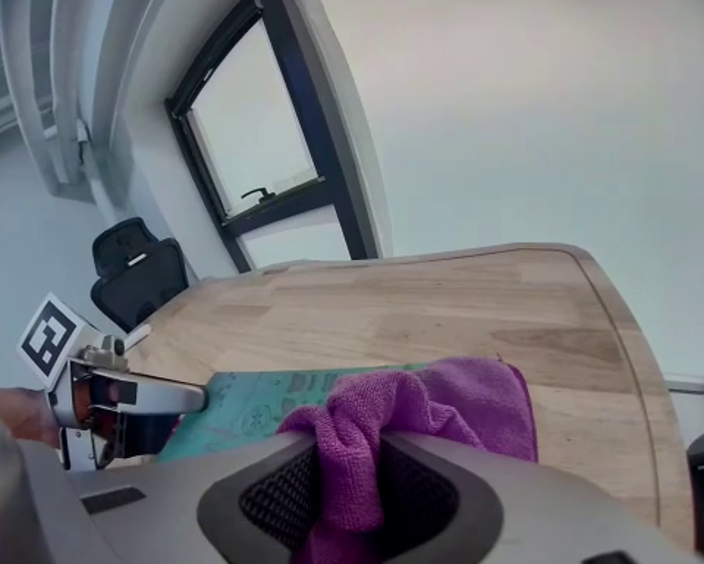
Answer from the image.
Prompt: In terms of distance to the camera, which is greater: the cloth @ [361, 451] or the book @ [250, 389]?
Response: the book

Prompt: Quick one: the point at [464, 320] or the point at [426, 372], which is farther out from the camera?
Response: the point at [464, 320]

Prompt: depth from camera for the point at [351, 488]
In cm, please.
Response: ~6.7 centimetres

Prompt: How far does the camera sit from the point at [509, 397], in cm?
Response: ~10.0 centimetres

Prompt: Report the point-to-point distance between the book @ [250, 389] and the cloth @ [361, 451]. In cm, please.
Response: ~13.5 centimetres

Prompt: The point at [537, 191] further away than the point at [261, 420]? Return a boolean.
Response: true

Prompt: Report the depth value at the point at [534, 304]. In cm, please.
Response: ~19.3 centimetres

